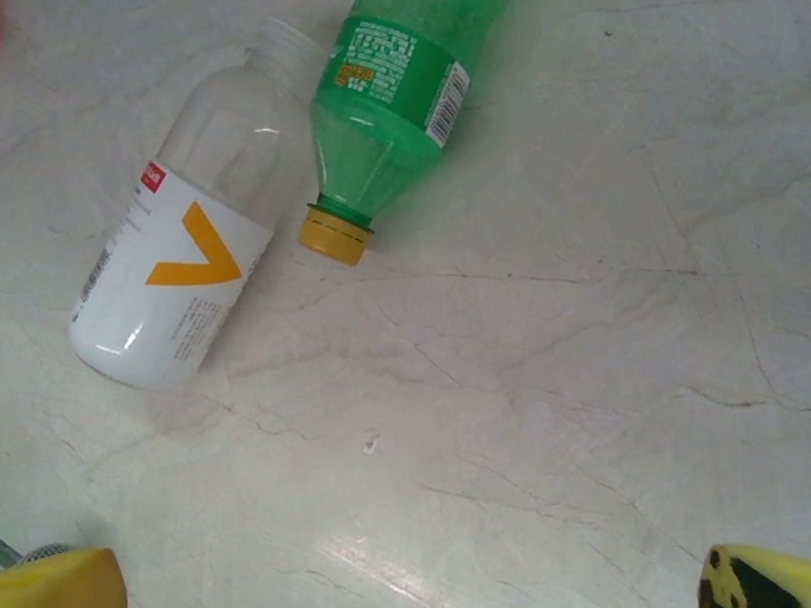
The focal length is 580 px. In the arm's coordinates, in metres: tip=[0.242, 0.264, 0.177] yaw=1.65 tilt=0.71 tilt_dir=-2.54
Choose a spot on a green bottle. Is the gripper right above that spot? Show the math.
Green bottle: pixel (387, 89)
Going straight down, the gripper lands at: (565, 490)
Offset right in the picture ≈ -0.051 m
Offset up in the picture ≈ 0.158 m
Picture right, in the arm's axes = (cos(yaw), sin(yaw)) = (cos(1.65), sin(1.65)) = (-0.079, 0.997)
Picture up, in the arm's axes = (-sin(yaw), cos(yaw)) = (-0.997, -0.079)
Move = offset right × picture right + offset up × picture up = -0.051 × (-0.079, 0.997) + 0.158 × (-0.997, -0.079) = (-0.153, -0.063) m
Goal = tip + move = (0.242, 0.264) + (-0.153, -0.063) = (0.089, 0.201) m
Distance to move = √((-0.153)² + (-0.063)²) = 0.165 m
Lined up (within 0.02 m)? 0.165 ≥ 0.02, so no
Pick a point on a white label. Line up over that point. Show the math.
White label: pixel (178, 252)
Going straight down, the gripper lands at: (565, 490)
Offset right in the picture ≈ -0.156 m
Offset up in the picture ≈ 0.107 m
Picture right, in the arm's axes = (cos(yaw), sin(yaw)) = (cos(1.65), sin(1.65)) = (-0.079, 0.997)
Picture up, in the arm's axes = (-sin(yaw), cos(yaw)) = (-0.997, -0.079)
Move = offset right × picture right + offset up × picture up = -0.156 × (-0.079, 0.997) + 0.107 × (-0.997, -0.079) = (-0.094, -0.164) m
Goal = tip + move = (0.242, 0.264) + (-0.094, -0.164) = (0.148, 0.100) m
Distance to move = √((-0.094)² + (-0.164)²) = 0.189 m
Lined up before the move (within 0.02 m)? 0.189 ≥ 0.02, so no
